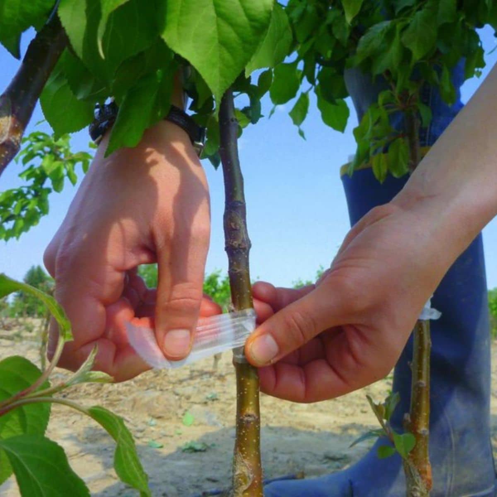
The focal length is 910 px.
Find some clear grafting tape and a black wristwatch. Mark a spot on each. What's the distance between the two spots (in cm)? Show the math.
Clear grafting tape: pixel (203, 338), depth: about 50.0 cm
Black wristwatch: pixel (172, 116), depth: about 52.3 cm
Offset across the image: about 12.7 cm
Depth offset = 52.3 - 50.0 = 2.3 cm
Distance = sqrt(offset across the image^2 + depth offset^2) = sqrt(12.7^2 + 2.3^2) = 12.9 cm
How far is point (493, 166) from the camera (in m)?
0.52
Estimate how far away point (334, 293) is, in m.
0.50
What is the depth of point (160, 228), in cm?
48.6
